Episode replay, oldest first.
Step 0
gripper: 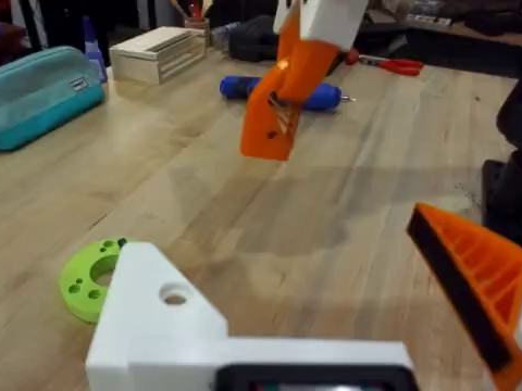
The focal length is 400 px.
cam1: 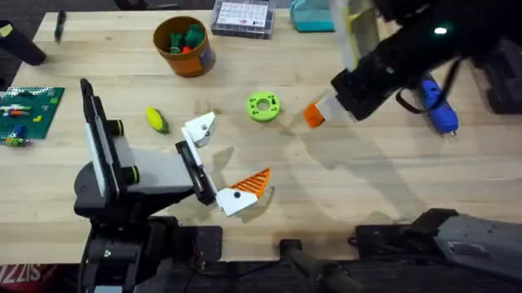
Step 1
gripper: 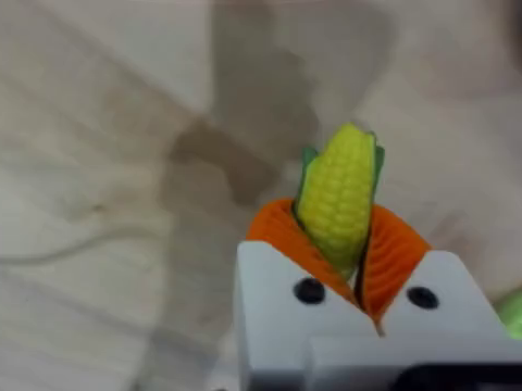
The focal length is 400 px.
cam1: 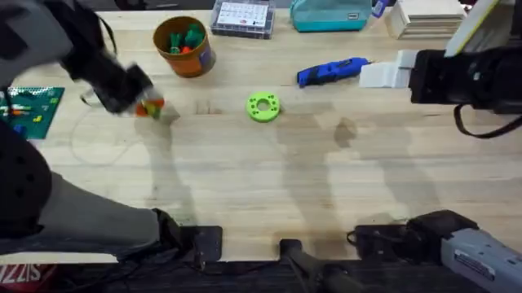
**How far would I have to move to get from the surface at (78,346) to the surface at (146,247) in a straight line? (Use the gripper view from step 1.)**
About 96 mm.

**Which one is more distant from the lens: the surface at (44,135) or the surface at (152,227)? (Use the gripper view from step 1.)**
The surface at (152,227).

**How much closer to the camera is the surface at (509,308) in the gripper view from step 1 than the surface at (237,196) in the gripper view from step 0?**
136 mm.

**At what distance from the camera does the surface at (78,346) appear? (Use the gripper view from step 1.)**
About 264 mm.

